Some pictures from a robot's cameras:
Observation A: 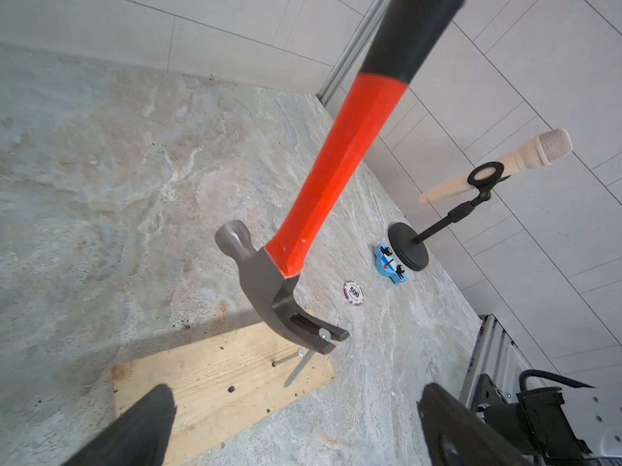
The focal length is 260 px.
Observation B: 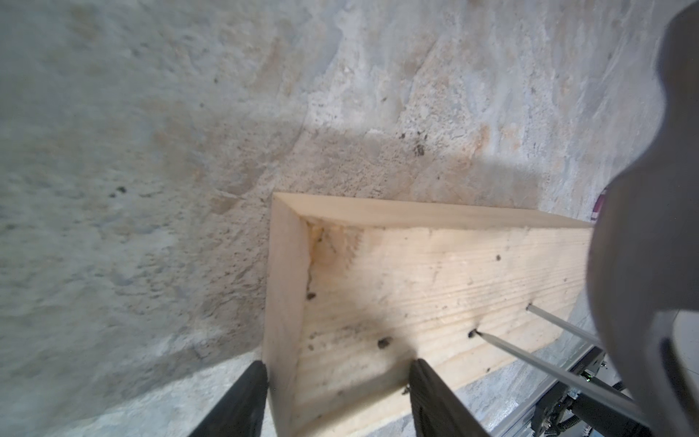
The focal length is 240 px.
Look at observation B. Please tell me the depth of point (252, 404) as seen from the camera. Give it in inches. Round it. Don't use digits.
three inches

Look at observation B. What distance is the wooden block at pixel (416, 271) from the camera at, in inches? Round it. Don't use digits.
three inches

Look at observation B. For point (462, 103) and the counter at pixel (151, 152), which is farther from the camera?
point (462, 103)

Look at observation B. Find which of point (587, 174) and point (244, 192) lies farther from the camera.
point (587, 174)

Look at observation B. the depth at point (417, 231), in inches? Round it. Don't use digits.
three inches

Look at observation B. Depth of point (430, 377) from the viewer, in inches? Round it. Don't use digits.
three inches

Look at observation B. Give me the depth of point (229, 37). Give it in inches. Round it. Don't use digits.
three inches

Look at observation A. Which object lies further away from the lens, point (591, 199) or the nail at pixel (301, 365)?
point (591, 199)

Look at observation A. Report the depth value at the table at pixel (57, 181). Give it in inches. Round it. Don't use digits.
ten inches

